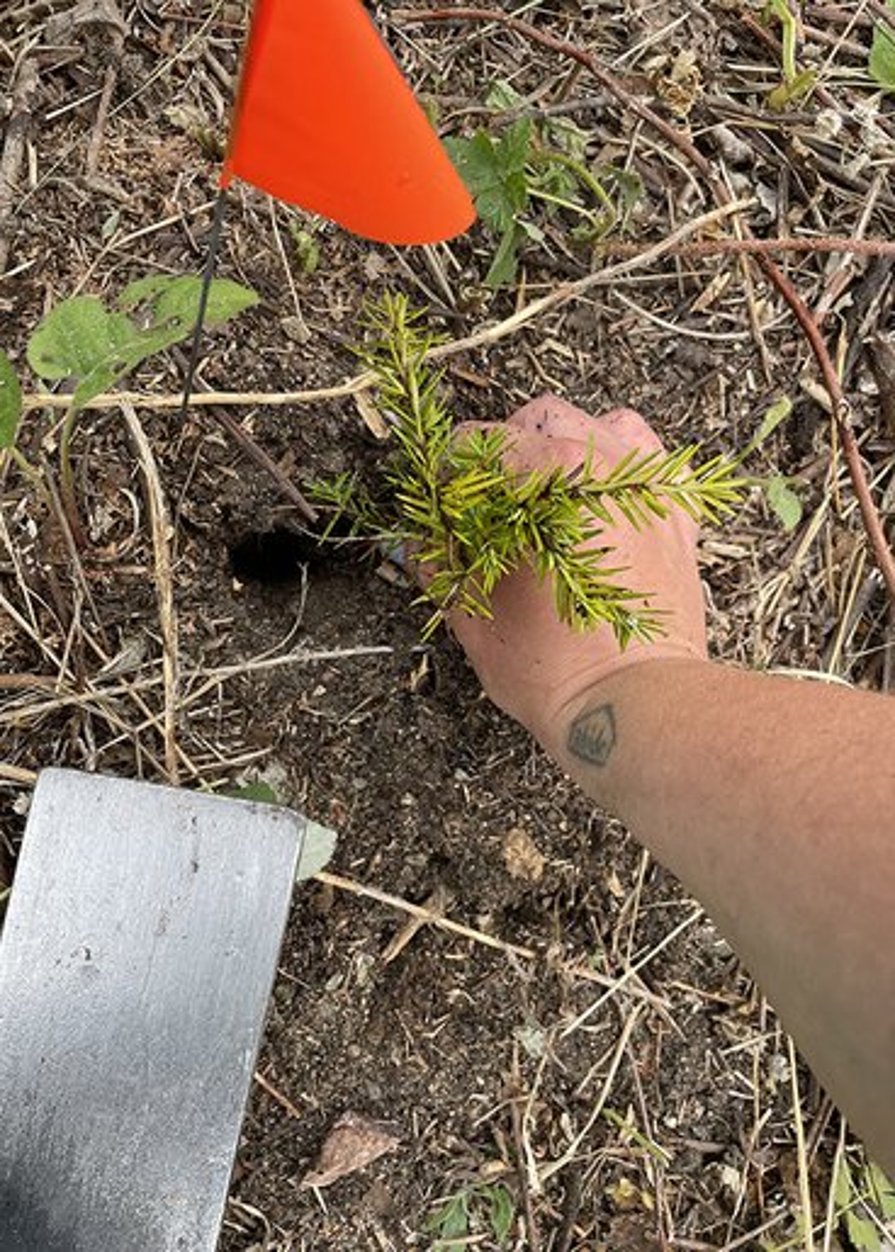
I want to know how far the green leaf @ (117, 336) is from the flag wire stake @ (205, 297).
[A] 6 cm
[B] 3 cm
[A] 6 cm
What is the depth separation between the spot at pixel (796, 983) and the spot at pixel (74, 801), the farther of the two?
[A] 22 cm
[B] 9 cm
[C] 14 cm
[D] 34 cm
[C] 14 cm
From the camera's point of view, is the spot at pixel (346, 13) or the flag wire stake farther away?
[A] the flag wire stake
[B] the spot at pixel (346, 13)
[A] the flag wire stake
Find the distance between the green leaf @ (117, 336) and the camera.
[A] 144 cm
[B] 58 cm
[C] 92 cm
[C] 92 cm
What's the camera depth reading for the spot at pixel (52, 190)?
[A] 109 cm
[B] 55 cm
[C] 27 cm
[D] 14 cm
[A] 109 cm
